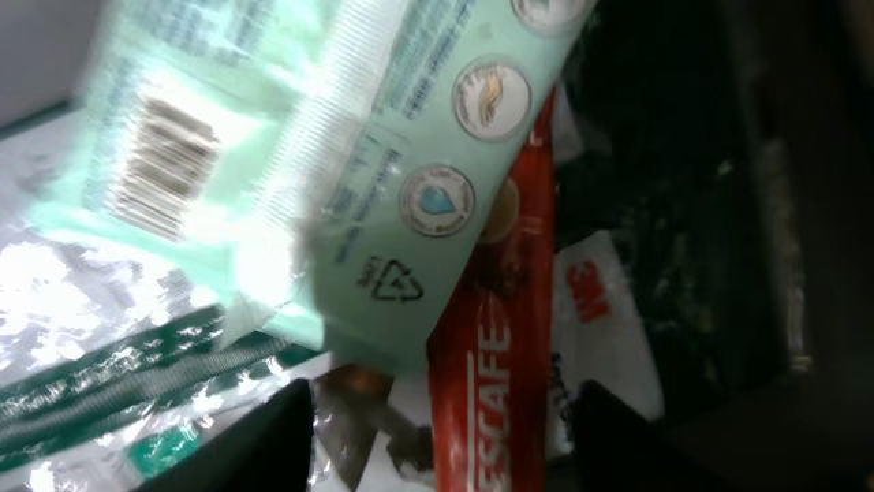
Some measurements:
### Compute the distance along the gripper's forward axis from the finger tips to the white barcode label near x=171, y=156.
0.5 cm

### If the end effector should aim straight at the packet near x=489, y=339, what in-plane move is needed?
Right 1.1 cm and up 1.4 cm

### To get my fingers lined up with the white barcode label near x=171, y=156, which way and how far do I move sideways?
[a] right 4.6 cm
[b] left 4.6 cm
[b] left 4.6 cm

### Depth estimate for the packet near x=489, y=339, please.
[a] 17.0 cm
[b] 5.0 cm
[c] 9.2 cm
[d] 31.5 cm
[c] 9.2 cm

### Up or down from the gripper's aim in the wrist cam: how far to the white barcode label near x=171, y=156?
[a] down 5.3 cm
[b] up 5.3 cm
[b] up 5.3 cm

